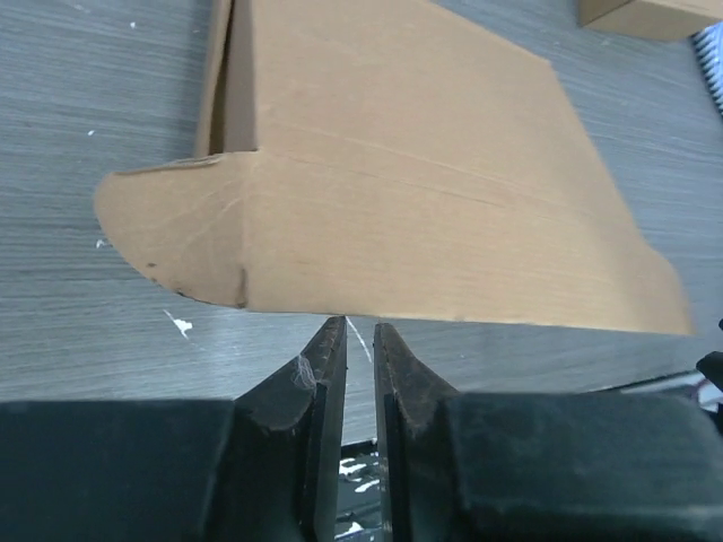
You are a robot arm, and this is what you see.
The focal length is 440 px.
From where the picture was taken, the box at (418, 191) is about 0.20 m away.
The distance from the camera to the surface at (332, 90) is 0.20 m.
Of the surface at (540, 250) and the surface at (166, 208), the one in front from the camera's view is the surface at (166, 208).
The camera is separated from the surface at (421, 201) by 0.19 m.
